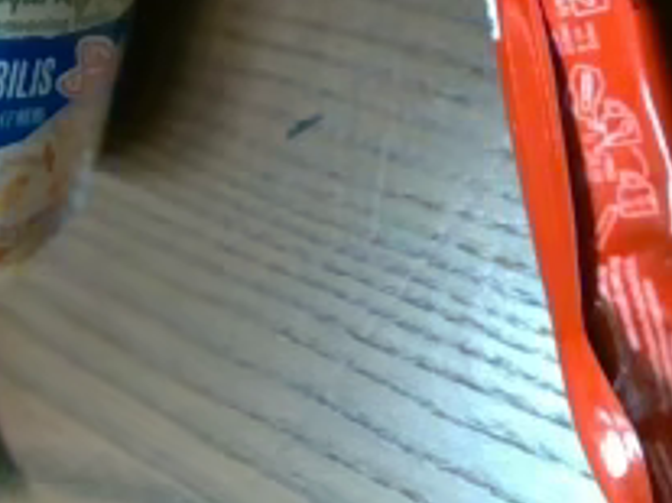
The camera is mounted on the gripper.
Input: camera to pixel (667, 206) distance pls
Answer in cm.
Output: 11.4 cm
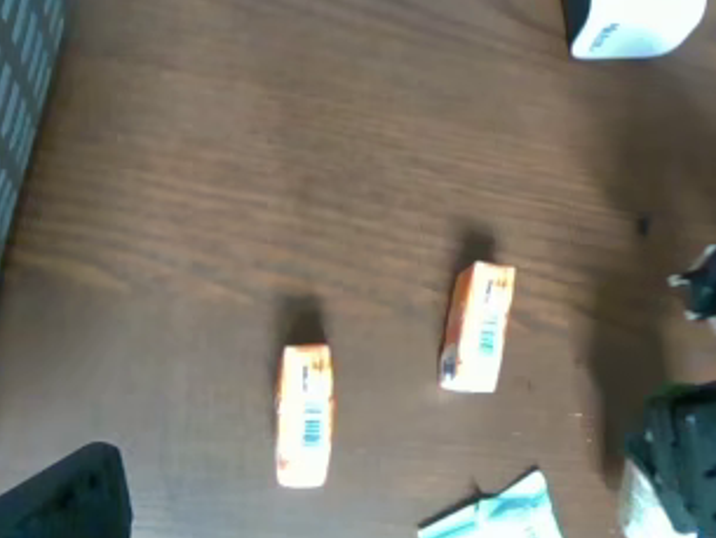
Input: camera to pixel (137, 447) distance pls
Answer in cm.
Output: 45.7 cm
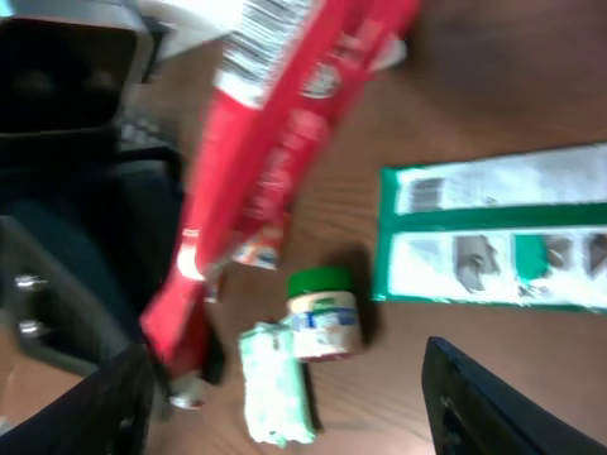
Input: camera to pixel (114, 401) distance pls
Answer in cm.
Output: 7.3 cm
